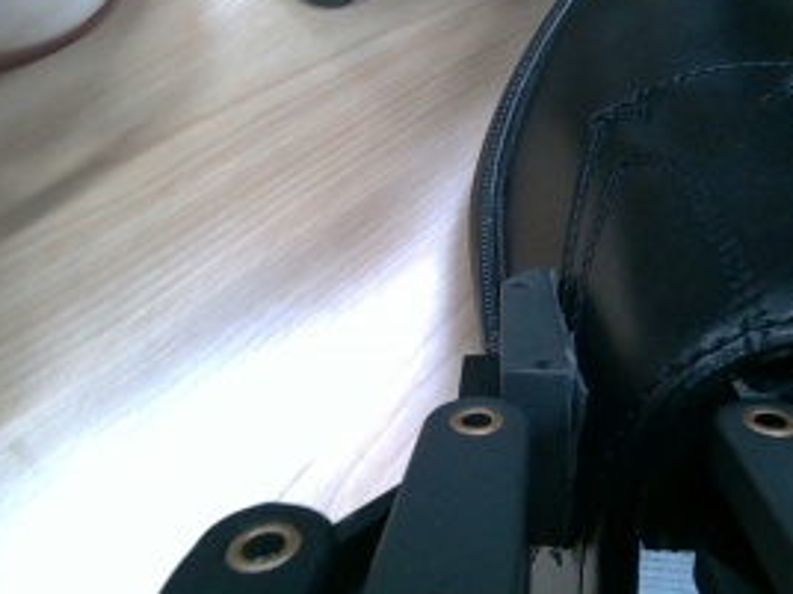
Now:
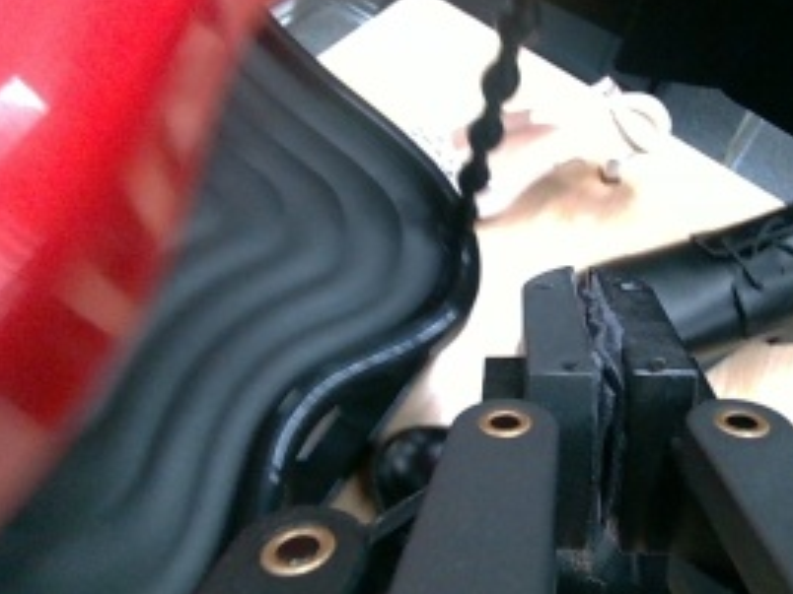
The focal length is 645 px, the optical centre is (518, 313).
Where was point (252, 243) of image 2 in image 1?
out of view
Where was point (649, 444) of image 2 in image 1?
on the gripper
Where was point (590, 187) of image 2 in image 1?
out of view
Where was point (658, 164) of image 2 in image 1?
out of view
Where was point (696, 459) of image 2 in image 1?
on the gripper
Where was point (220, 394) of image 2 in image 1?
out of view
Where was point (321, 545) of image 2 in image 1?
on the gripper
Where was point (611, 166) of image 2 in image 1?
out of view
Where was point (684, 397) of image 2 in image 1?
on the gripper
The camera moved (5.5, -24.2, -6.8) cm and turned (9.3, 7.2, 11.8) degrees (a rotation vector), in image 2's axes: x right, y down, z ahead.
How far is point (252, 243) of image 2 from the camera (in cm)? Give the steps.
In image 1: out of view, so can't triangulate
Depth by eye ≈ 28.5 cm
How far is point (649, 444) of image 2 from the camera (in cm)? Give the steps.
In image 1: it moves with the camera, so can't triangulate
Depth by eye ≈ 8.3 cm
